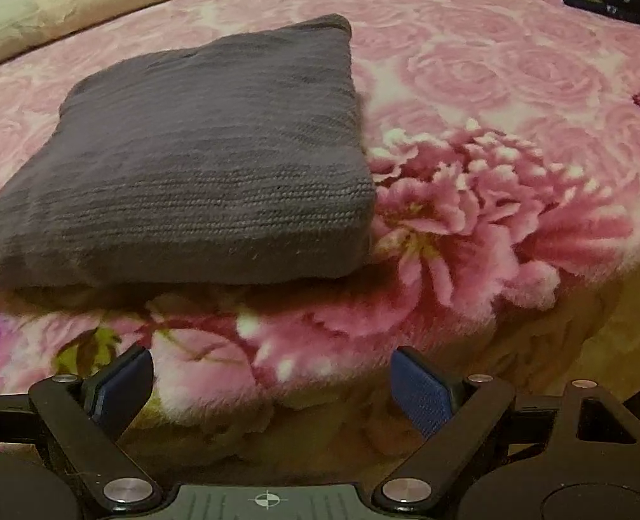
From this vantage point, how far off is the spot at (569,290) (centimetres)?
Answer: roughly 26 cm
Please determine how far apart the spot at (366,211) and the spot at (91,91) are. Answer in centimetres.
Answer: roughly 27 cm
What's the 3D distance the spot at (199,342) to the spot at (89,7) (centimetres)?
Answer: roughly 72 cm
The spot at (89,7) and the spot at (467,417): which one is nearer to the camera?
Answer: the spot at (467,417)
